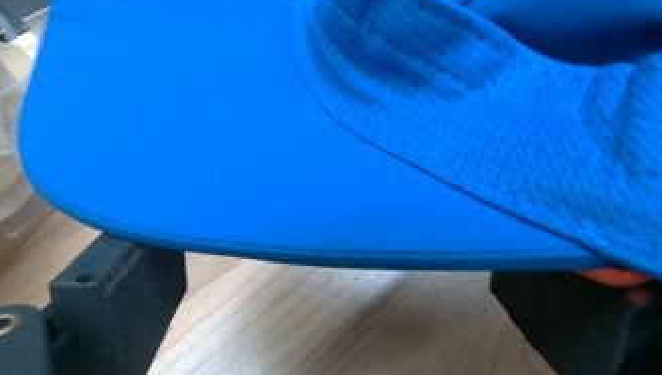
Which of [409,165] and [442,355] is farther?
[442,355]

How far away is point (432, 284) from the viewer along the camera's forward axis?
0.558 ft

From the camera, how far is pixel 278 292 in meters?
0.18

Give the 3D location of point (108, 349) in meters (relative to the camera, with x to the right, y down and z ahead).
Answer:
(-0.033, 0.024, 0.062)

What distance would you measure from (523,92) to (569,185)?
16 mm

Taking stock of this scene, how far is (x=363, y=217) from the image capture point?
66 millimetres

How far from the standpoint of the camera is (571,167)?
6.4 centimetres

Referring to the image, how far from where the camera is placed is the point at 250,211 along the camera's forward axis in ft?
0.22

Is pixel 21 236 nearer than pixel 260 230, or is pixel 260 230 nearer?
pixel 260 230

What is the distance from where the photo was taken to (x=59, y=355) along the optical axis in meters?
0.06

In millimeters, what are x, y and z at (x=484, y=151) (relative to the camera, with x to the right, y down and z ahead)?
(23, -5, 69)

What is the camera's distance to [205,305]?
177 mm

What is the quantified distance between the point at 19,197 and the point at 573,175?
0.21 metres

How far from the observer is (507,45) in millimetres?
71

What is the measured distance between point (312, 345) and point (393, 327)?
1.20 inches

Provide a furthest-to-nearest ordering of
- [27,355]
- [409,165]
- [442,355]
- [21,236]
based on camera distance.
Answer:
[21,236] > [442,355] > [409,165] > [27,355]

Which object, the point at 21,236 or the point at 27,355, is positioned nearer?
the point at 27,355

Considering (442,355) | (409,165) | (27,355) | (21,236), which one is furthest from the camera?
(21,236)

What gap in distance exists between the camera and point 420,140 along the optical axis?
72 millimetres

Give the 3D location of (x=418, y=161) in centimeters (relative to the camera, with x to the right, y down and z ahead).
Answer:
(1.4, -0.4, 7.1)

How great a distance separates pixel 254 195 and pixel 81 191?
3.1cm

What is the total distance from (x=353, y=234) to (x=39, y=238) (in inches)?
8.43
